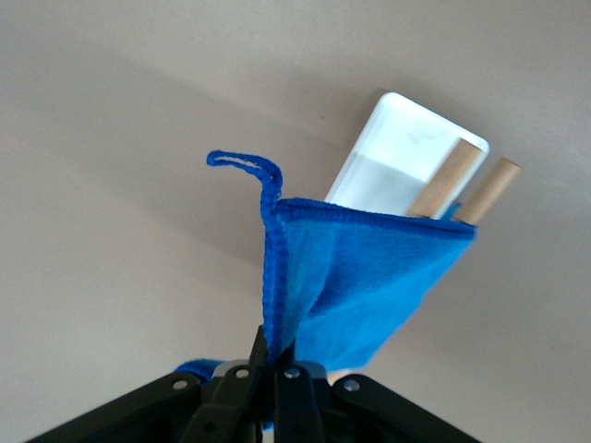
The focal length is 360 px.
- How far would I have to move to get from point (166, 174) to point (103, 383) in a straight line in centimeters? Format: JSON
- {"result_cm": 33.9}
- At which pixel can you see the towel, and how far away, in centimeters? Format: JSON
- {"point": [369, 285], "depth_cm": 20.5}
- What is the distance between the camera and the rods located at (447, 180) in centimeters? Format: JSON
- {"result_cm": 20.2}
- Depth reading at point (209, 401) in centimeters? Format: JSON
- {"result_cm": 10.5}
